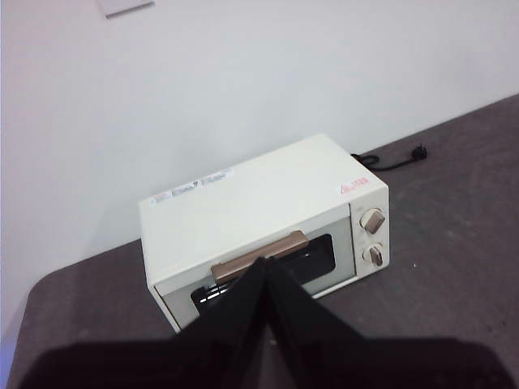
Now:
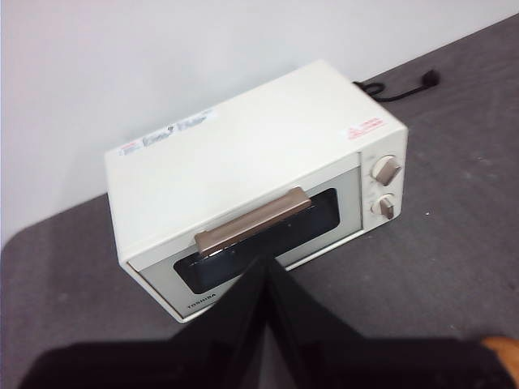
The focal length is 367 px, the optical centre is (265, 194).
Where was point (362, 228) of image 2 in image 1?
[355, 274]
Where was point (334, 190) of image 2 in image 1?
[329, 235]
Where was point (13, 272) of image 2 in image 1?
[40, 310]
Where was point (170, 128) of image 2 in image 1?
[195, 183]
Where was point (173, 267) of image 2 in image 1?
[191, 296]
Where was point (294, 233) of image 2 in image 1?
[295, 274]
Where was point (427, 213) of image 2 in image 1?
[415, 265]
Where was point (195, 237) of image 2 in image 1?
[212, 268]
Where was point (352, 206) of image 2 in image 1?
[345, 252]
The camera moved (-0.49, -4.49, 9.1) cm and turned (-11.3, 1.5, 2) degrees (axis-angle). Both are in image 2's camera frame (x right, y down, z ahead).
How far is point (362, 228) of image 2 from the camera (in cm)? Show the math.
In image 1: (355, 274)
Lens distortion: small
Corrected for the turn = (355, 274) rotated by (11.3, -1.5, -2) degrees = (344, 197)
Disparity in y = 197 - 228 = -31 px
Pixels from centre = 197 - 194 = 3 px
Depth = (focal length · move down - pixels from centre · move ahead) / disparity = (367 · (-4.49) - 3 · 9.1) / (-31) = (-1647.83 - 27.3) / (-31) = -1675.13 / (-31) = 54.0 cm
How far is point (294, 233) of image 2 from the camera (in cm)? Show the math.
In image 1: (295, 274)
Lens distortion: small
Corrected for the turn = (295, 274) rotated by (11.3, -1.5, -2) degrees = (286, 199)
Disparity in y = 199 - 233 = -34 px
Pixels from centre = 199 - 194 = 5 px
Depth = (focal length · move down - pixels from centre · move ahead) / disparity = (367 · (-4.49) - 5 · 9.1) / (-34) = (-1647.83 - 45.5) / (-34) = -1693.33 / (-34) = 49.8 cm
